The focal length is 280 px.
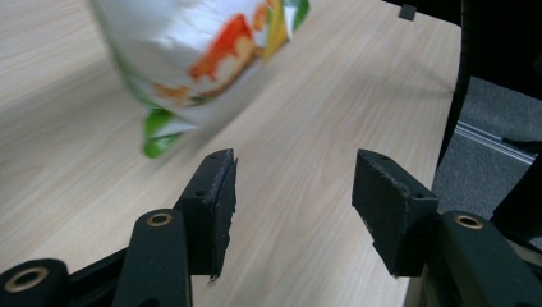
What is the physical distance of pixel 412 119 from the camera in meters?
0.252

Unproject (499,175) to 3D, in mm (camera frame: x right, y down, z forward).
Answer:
(865, 84, 1044)

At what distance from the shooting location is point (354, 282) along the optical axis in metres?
0.160

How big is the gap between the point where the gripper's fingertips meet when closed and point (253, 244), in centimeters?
7.5

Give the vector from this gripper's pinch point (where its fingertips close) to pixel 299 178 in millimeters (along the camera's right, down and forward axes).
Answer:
(11, 10, 87)

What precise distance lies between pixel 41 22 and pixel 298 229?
34.0 cm

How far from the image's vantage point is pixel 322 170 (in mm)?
207

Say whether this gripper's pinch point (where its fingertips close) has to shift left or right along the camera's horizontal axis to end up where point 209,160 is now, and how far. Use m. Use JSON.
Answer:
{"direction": "left", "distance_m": 0.031}

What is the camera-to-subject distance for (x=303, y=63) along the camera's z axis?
291 mm

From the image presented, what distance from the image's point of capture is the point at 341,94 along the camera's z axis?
0.265 meters

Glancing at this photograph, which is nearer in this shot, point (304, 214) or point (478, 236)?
point (478, 236)

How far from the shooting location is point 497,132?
1.197 metres

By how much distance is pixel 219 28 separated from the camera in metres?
0.139

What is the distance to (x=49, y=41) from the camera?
0.272 m

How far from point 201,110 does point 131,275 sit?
0.403 feet

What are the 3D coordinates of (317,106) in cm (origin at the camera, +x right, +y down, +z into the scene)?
(4.2, -4.2, 25.1)

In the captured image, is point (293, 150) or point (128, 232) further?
point (293, 150)

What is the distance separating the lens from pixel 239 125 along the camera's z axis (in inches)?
8.93

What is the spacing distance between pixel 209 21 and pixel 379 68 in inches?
8.76

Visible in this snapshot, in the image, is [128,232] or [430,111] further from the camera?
[430,111]

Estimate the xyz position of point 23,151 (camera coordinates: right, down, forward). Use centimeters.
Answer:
(-17.3, -0.2, 19.2)

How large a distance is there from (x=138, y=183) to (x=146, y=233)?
13.7 centimetres

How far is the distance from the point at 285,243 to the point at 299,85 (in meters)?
0.157

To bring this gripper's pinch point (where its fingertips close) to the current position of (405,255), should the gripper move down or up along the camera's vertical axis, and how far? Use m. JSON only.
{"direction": "down", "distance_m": 0.020}

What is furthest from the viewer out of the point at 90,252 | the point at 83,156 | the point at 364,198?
the point at 83,156

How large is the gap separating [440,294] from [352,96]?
22.2cm

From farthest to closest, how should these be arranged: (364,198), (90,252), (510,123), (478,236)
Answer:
(510,123) > (90,252) > (364,198) > (478,236)
